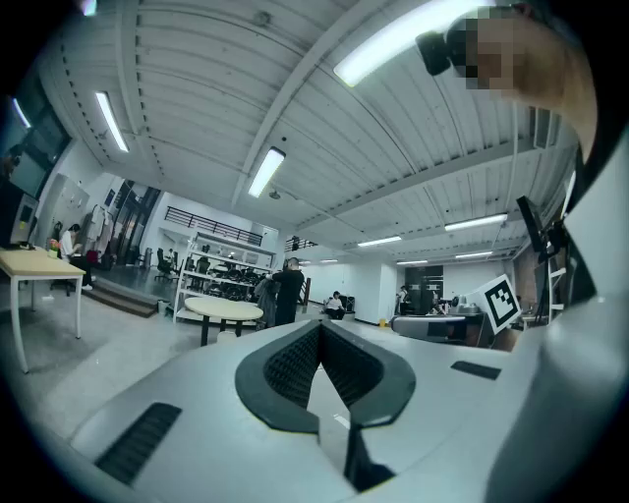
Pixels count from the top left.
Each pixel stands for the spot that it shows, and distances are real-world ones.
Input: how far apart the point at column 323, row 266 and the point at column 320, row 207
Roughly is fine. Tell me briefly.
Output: roughly 4.3 m
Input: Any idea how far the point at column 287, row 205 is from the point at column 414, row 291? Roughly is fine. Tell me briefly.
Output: I get 5.9 m.
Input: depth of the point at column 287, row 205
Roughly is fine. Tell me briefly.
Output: About 3.3 m from the camera.
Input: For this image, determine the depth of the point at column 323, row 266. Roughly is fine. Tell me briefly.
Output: Somewhere near 7.1 m.
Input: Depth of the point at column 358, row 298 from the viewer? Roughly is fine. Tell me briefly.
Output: The depth is 5.7 m.
